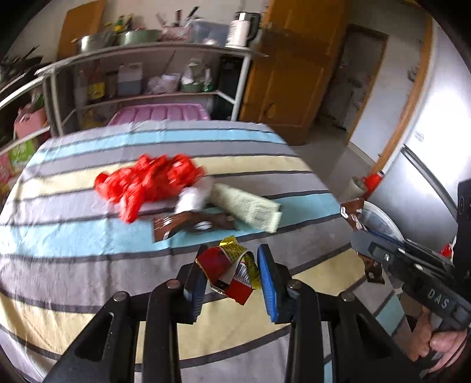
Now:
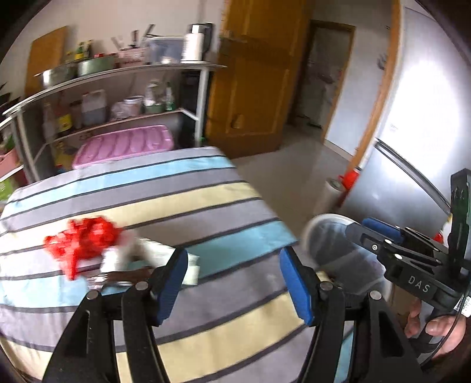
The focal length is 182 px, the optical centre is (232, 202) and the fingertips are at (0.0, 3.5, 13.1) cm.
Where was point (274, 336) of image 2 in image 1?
[339, 287]
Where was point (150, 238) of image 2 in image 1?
[230, 185]
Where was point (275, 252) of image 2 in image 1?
[333, 217]
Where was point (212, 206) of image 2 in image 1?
[277, 170]
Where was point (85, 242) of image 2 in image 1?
[158, 179]
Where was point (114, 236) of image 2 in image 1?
[194, 176]
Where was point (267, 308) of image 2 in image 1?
[333, 262]
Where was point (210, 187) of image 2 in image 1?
[271, 156]
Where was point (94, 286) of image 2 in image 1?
[161, 228]
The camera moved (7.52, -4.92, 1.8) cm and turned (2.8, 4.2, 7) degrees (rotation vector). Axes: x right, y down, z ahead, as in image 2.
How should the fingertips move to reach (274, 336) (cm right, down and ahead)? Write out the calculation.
In image 1: (339, 287)
Lens distortion: too large to triangulate
Estimated depth ≈ 14.7 cm
Right of the camera ≈ 4.3 cm
Down from the camera ≈ 13.8 cm
From the fingertips = (right, down, depth) - fingertips = (4.3, 13.8, 14.7) - (0.0, 3.5, 13.1) = (4.3, 10.3, 1.6) cm
Between the fingers? no
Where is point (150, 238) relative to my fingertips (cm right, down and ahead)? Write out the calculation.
In image 1: (230, 185)
Lens distortion: too large to triangulate
Estimated depth ≈ 21.4 cm
Right of the camera ≈ -10.6 cm
Down from the camera ≈ 4.6 cm
From the fingertips = (right, down, depth) - fingertips = (-10.6, 4.6, 21.4) - (0.0, 3.5, 13.1) = (-10.6, 1.1, 8.3) cm
Between the fingers? no
